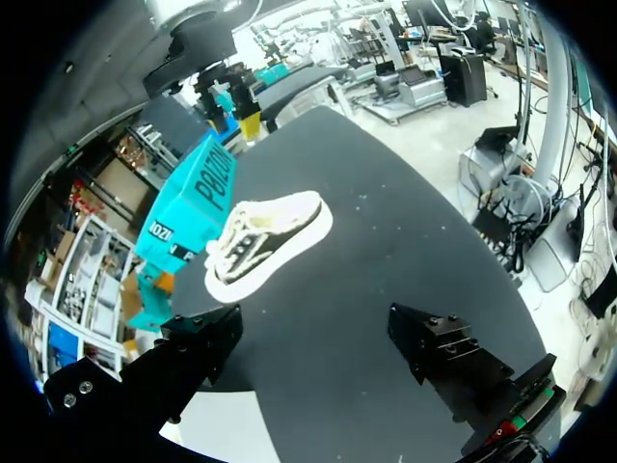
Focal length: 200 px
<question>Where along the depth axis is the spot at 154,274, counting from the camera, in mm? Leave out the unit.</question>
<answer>1240</answer>
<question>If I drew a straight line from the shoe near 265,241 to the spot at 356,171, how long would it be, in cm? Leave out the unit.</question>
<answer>21.7</answer>
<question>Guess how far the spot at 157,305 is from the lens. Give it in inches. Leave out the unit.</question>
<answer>50.3</answer>
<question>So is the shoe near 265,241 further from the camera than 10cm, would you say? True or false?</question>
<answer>True</answer>
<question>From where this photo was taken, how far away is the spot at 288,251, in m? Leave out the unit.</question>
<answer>0.320</answer>
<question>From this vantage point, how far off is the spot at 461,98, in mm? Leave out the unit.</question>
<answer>1254</answer>
